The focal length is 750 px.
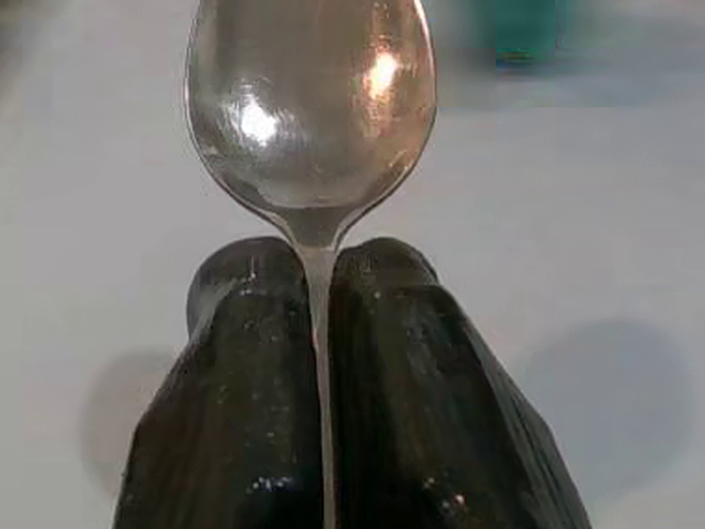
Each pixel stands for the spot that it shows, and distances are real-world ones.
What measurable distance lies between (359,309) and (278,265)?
20mm

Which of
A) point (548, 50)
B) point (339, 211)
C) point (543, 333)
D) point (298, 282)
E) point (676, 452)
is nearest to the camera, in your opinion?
point (298, 282)

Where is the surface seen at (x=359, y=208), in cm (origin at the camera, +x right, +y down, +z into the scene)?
(0.1, -0.9, 11.6)

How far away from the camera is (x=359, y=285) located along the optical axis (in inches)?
3.36

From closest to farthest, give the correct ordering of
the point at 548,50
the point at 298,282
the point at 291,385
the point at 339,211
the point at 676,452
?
1. the point at 291,385
2. the point at 298,282
3. the point at 339,211
4. the point at 676,452
5. the point at 548,50

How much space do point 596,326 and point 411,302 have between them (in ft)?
0.516

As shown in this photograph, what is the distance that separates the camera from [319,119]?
11.4 cm

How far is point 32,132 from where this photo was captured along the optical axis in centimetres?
32.7

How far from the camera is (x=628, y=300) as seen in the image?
0.759 feet

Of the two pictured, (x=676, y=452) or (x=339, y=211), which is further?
(x=676, y=452)

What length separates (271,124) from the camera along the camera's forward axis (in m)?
0.114

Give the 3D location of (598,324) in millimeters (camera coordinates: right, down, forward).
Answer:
(69, 17, 223)

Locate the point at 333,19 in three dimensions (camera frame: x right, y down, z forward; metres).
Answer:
(-0.003, -0.038, 0.116)

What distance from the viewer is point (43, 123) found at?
0.334 m

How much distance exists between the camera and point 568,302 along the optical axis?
0.230m

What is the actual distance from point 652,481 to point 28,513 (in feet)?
0.463

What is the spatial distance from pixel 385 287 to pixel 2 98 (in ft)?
1.116

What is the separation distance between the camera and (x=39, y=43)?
0.426 metres

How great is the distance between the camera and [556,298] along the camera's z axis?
23.1cm

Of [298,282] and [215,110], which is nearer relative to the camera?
[298,282]

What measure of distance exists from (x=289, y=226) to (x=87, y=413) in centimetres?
10.4

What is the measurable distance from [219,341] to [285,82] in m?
0.055
